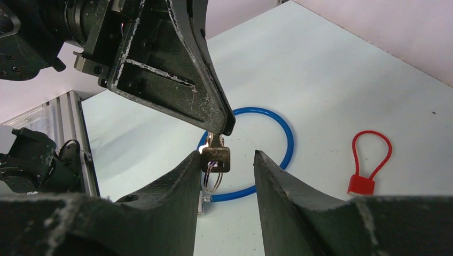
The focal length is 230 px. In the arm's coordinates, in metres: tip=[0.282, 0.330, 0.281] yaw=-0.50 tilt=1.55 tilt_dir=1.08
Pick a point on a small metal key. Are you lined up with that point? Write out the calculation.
Small metal key: at (216, 152)
Where the gripper would land, going straight down: (227, 155)
Gap right in the image ≈ -0.006 m
Gap up in the image ≈ -0.004 m
Image right, in the arm's axes = (cos(yaw), sin(yaw)) = (cos(-0.50), sin(-0.50)) = (0.878, -0.479)
Image up, in the arm's axes = (-sin(yaw), cos(yaw)) = (0.479, 0.878)
Move = gap right × image right + gap up × image up = -0.006 × (0.878, -0.479) + (-0.004) × (0.479, 0.878) = (-0.007, -0.001) m
Goal = tip + move = (0.282, 0.330) + (-0.007, -0.001) = (0.275, 0.329) m
Length of the move = √((-0.007)² + (-0.001)²) = 0.007 m
Lined up (within 0.02 m)? 0.007 < 0.02, so yes
